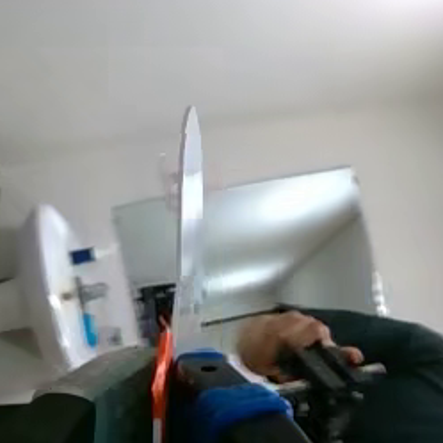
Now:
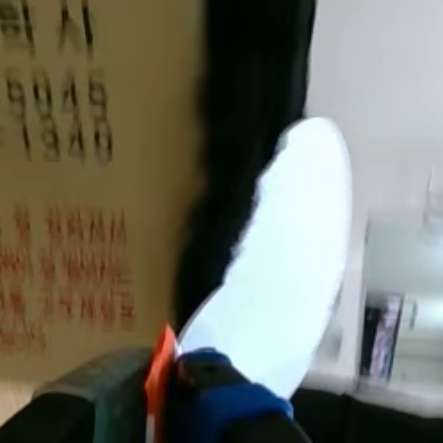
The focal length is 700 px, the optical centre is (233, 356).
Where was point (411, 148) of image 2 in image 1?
[137, 136]
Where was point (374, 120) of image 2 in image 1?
[90, 116]
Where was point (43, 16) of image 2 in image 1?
out of view
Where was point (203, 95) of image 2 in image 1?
out of view
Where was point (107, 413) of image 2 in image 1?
on the gripper
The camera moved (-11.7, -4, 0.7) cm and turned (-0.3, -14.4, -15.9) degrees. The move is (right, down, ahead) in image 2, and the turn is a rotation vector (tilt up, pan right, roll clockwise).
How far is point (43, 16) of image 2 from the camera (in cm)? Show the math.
Match in image 1: out of view, so can't triangulate
Depth ≈ 10.8 cm
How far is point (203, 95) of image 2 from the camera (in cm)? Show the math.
Match in image 1: out of view, so can't triangulate
Depth ≈ 11.0 cm
